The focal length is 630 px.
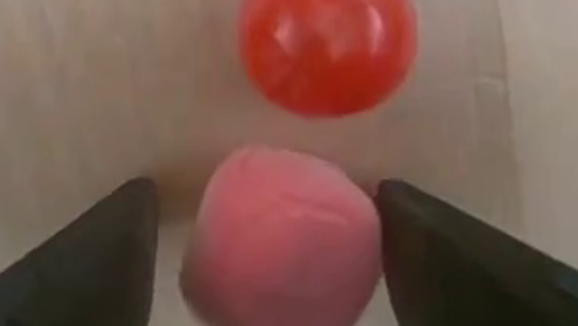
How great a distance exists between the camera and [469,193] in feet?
0.375

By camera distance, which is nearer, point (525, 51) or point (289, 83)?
point (289, 83)

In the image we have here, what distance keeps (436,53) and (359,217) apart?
3.1 centimetres

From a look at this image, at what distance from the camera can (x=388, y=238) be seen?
0.337 ft

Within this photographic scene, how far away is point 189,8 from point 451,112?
0.048m

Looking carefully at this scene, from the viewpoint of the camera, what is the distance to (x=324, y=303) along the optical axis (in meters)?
0.097

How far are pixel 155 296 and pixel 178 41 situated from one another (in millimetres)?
46

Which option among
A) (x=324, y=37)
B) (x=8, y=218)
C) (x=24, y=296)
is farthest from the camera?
(x=8, y=218)

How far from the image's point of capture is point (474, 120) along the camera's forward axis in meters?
0.111

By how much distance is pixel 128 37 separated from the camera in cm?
10.0

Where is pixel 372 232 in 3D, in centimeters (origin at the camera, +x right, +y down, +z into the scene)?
(1.3, 1.1, 10.0)

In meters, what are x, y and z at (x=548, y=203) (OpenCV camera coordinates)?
(0.045, 0.007, 0.117)

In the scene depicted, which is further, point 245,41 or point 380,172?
point 380,172

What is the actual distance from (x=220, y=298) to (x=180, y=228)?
0.061ft

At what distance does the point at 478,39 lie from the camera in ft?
0.353

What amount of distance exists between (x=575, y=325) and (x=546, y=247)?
0.058 m

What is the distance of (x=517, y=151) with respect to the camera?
11.3 cm

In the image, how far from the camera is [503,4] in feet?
0.350

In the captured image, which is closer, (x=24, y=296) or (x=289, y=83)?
(x=24, y=296)

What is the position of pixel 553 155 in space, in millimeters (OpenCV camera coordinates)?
(46, -2, 114)

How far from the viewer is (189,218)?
11.0cm

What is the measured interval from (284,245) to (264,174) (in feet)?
0.038

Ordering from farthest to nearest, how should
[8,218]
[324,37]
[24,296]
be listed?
[8,218] > [324,37] > [24,296]
